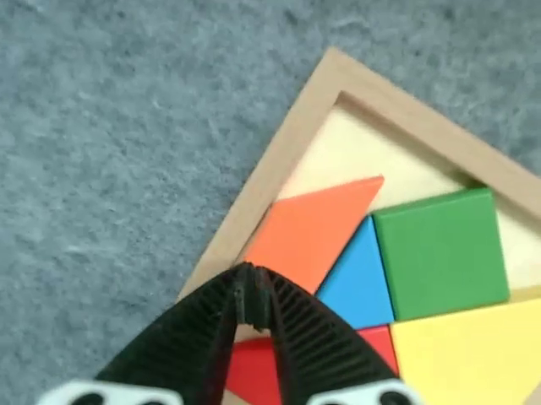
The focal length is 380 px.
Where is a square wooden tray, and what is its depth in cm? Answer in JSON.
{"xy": [279, 161], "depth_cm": 11.8}
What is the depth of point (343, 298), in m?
0.12
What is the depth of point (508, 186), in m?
0.11
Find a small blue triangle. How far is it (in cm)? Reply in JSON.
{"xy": [359, 279], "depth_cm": 11.9}
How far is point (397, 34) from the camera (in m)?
0.12
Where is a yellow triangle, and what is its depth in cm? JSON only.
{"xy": [465, 355], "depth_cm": 12.1}
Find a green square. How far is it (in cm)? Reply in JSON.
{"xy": [441, 251], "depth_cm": 11.6}
